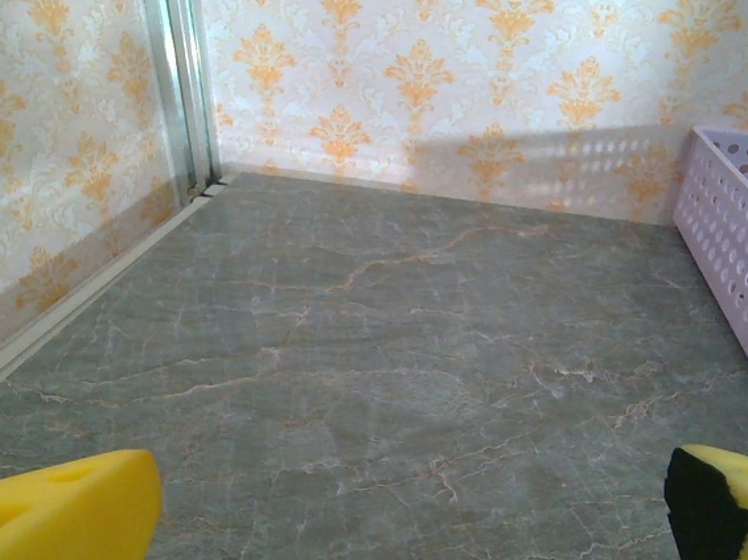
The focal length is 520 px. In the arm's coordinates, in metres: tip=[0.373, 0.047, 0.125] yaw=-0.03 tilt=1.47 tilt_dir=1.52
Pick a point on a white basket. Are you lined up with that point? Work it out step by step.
White basket: pixel (746, 184)
Where the gripper would land, going straight down: below the image
Error right in the image ≈ 0.215 m
Error up in the image ≈ 0.247 m
Image right, in the arm's axes = (cos(yaw), sin(yaw)) = (cos(-0.03), sin(-0.03)) = (1.000, -0.030)
Image up, in the arm's axes = (-sin(yaw), cos(yaw)) = (0.030, 1.000)
Move = error right * image right + error up * image up = 0.215 * (1.000, -0.030) + 0.247 * (0.030, 1.000) = (0.222, 0.241) m
Target = tip + move = (0.373, 0.047) + (0.222, 0.241) = (0.595, 0.288) m
Distance to move = sqrt(0.222^2 + 0.241^2) = 0.328 m
Lined up (within 0.02 m)? 0.328 >= 0.02, so no
